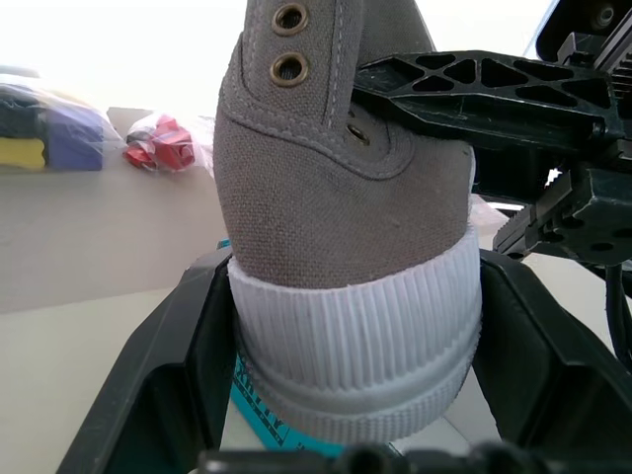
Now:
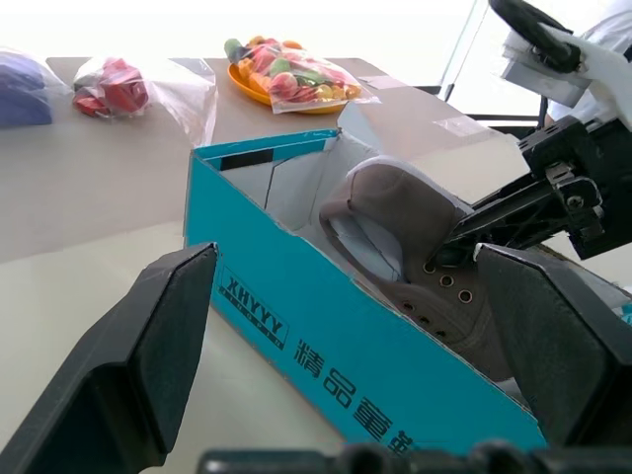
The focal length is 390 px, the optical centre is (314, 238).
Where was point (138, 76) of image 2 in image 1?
[188, 139]
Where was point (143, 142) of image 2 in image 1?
[181, 198]
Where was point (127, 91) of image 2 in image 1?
[176, 151]
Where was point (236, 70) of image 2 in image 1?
hidden
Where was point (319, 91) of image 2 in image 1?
hidden
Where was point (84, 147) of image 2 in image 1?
[127, 197]
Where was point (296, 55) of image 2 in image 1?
hidden
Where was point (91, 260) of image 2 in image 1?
[119, 313]
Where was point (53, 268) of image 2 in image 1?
[84, 317]
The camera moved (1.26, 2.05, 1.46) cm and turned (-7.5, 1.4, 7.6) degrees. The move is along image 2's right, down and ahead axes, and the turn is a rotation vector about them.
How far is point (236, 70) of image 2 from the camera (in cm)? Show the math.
In image 1: hidden, so can't triangulate
Depth: about 56.3 cm
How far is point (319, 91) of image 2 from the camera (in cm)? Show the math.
In image 1: hidden, so can't triangulate
Depth: about 52.2 cm
